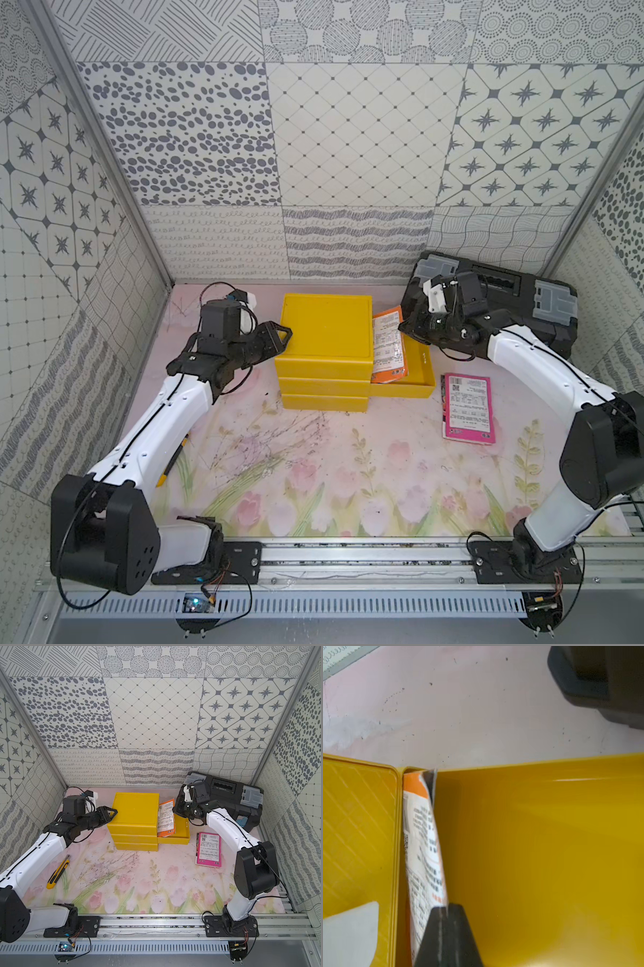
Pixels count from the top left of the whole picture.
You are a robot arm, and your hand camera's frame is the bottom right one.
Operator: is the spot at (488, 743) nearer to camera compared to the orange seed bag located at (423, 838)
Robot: nope
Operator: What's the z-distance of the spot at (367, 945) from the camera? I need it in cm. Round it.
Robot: 13 centimetres
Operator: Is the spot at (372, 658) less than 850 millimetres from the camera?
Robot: yep
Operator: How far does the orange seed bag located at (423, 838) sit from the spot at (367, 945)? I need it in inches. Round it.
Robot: 3 inches
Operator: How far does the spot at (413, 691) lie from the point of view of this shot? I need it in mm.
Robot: 361 millimetres
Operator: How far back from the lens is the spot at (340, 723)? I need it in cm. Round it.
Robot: 47 centimetres
